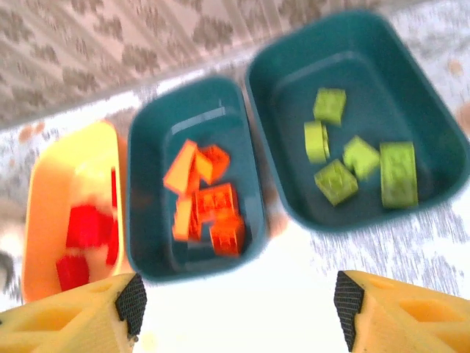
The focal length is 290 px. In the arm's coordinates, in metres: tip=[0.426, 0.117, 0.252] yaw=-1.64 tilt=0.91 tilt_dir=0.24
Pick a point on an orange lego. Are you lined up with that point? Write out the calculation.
Orange lego: pixel (228, 231)
Spot straight below the gripper: (323, 294)
Offset right in the image: about -0.093 m
Offset up in the image: about 0.068 m
Image right, in the arm's axes = (cos(yaw), sin(yaw)) = (cos(-1.64), sin(-1.64)) = (-0.069, -0.998)
Image up, in the arm's axes = (-sin(yaw), cos(yaw)) = (0.998, -0.069)
Move = offset right * image right + offset up * image up = -0.093 * (-0.069, -0.998) + 0.068 * (0.998, -0.069) = (0.074, 0.088) m
Goal = tip + move = (0.426, 0.117) + (0.074, 0.088) = (0.500, 0.205) m
Length of the move = sqrt(0.074^2 + 0.088^2) = 0.115 m
Lined up (within 0.02 m)? 0.115 >= 0.02, so no
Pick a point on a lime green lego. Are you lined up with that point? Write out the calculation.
Lime green lego: pixel (335, 180)
Spot straight below the gripper: (323, 294)
Offset right in the image: about 0.029 m
Offset up in the image: about 0.111 m
Image right, in the arm's axes = (cos(yaw), sin(yaw)) = (cos(-1.64), sin(-1.64)) = (-0.069, -0.998)
Image up, in the arm's axes = (-sin(yaw), cos(yaw)) = (0.998, -0.069)
Move = offset right * image right + offset up * image up = 0.029 * (-0.069, -0.998) + 0.111 * (0.998, -0.069) = (0.109, -0.037) m
Goal = tip + move = (0.426, 0.117) + (0.109, -0.037) = (0.535, 0.080) m
Length of the move = sqrt(0.109^2 + (-0.037)^2) = 0.115 m
Lined up (within 0.02 m)? 0.115 >= 0.02, so no
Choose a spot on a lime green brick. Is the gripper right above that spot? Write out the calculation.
Lime green brick: pixel (330, 102)
Spot straight below the gripper: (323, 294)
Offset right in the image: about 0.039 m
Offset up in the image: about 0.208 m
Image right, in the arm's axes = (cos(yaw), sin(yaw)) = (cos(-1.64), sin(-1.64)) = (-0.069, -0.998)
Image up, in the arm's axes = (-sin(yaw), cos(yaw)) = (0.998, -0.069)
Move = offset right * image right + offset up * image up = 0.039 * (-0.069, -0.998) + 0.208 * (0.998, -0.069) = (0.205, -0.053) m
Goal = tip + move = (0.426, 0.117) + (0.205, -0.053) = (0.631, 0.064) m
Length of the move = sqrt(0.205^2 + (-0.053)^2) = 0.212 m
Lined up (within 0.02 m)? 0.212 >= 0.02, so no
